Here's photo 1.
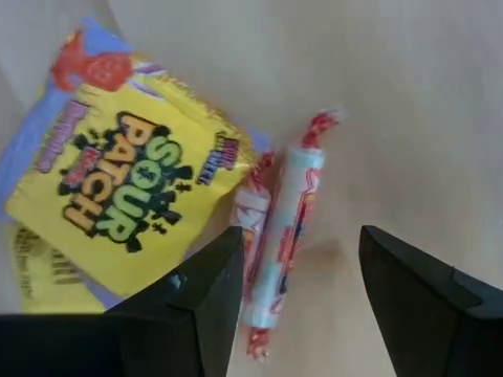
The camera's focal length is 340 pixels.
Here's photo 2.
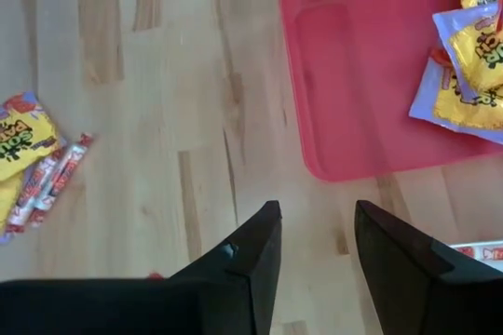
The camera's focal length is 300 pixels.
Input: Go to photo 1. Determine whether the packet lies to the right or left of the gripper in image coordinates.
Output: left
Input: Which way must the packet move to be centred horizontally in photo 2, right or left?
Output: left
